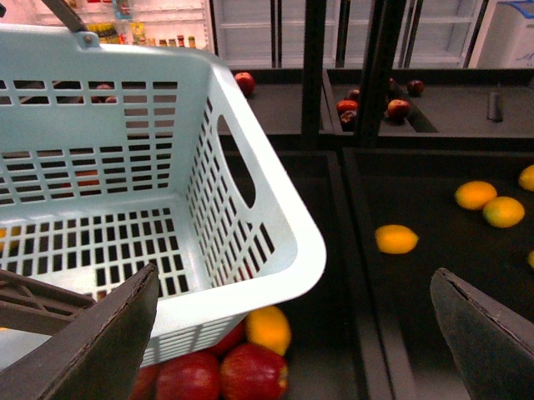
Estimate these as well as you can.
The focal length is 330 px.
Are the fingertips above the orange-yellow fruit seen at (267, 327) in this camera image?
Yes.

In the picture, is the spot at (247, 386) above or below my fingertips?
In the picture, the spot at (247, 386) is below the fingertips.

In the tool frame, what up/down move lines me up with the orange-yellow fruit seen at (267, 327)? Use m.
It's 0.246 m down in the gripper's frame.

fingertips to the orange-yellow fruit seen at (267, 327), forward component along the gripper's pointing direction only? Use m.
Something like 0.184 m.

